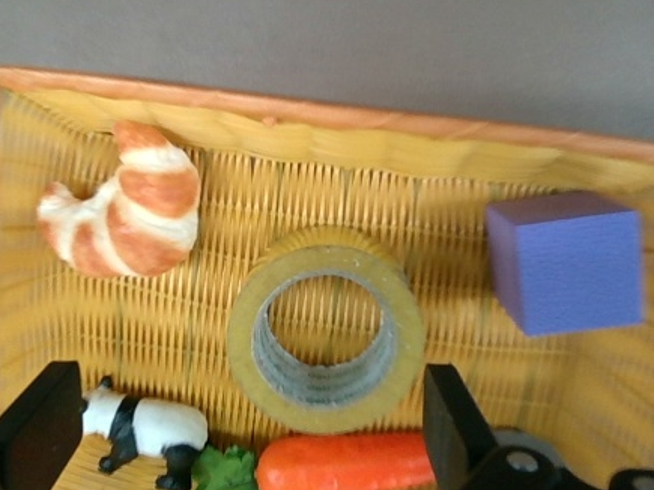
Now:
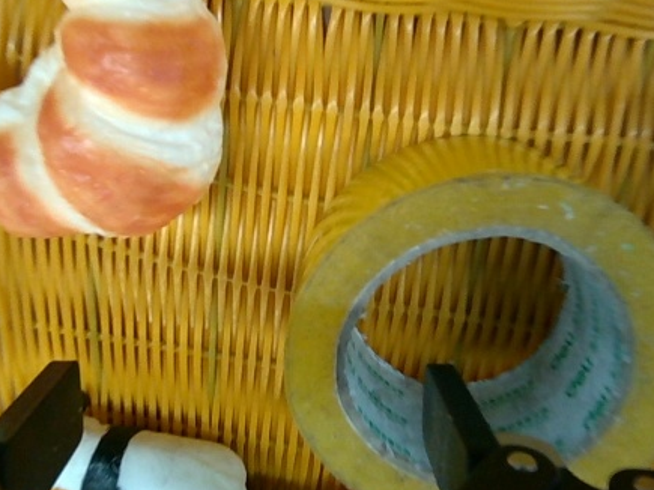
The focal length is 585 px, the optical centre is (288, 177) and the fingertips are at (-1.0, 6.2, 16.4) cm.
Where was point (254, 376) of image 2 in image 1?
[213, 363]
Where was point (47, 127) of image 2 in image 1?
[112, 221]
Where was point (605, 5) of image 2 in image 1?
[385, 162]
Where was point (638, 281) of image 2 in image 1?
[391, 295]
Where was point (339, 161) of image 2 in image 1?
[260, 237]
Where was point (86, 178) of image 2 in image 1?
[130, 246]
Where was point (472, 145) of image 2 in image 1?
[325, 230]
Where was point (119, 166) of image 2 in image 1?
[147, 240]
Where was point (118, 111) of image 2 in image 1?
[147, 214]
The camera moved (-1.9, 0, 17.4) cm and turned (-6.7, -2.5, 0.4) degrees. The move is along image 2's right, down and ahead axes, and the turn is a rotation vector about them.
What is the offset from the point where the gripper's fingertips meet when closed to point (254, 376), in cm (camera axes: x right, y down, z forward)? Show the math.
Same point in image 1: (213, 363)
Lens distortion: small
With the camera's turn undone = (213, 363) rotated by (6.7, 2.5, -0.4) degrees = (242, 290)
Shift in y = 290 - 376 = -86 px
Pixels from centre = 290 - 177 = 113 px
Depth = (focal length · move down - pixels from centre · move ahead) / shift = (585 · 0 - 113 · 17.4) / (-86) = (0 - 1966.2) / (-86) = -1966.2 / (-86) = 22.9 cm
Right of the camera = (x - centre x) · depth / focal length = (254 - 288) · 22.9 / 585 = -1.3 cm
Down from the camera = (y - centre y) · depth / focal length = (376 - 177) · 22.9 / 585 = 7.8 cm
Offset = (right, down, depth) - fingertips = (-1.3, 7.8, 22.9) - (-1.0, 6.2, 16.4) = (-0.3, 1.6, 6.5) cm
Would the fingertips close on that exact spot? no
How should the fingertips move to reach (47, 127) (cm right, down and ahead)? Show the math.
Same point in image 1: (112, 221)
Lens distortion: small
With the camera's turn undone = (112, 221) rotated by (6.7, 2.5, -0.4) degrees = (140, 153)
Shift in x = 140 - 47 = 93 px
Pixels from centre = 140 - 288 = -148 px
Depth = (focal length · move right - pixels from centre · move ahead) / shift = (585 · (-1.9) - (-148) · 17.4) / 93 = (-1111.5 - (-2575.2)) / 93 = 1463.7 / 93 = 15.7 cm
Right of the camera = (x - centre x) · depth / focal length = (47 - 288) · 15.7 / 585 = -6.5 cm
Down from the camera = (y - centre y) · depth / focal length = (127 - 177) · 15.7 / 585 = -1.3 cm
Offset = (right, down, depth) - fingertips = (-6.5, -1.3, 15.7) - (-1.0, 6.2, 16.4) = (-5.5, -7.5, -0.7) cm
Would the fingertips close on that exact spot? no
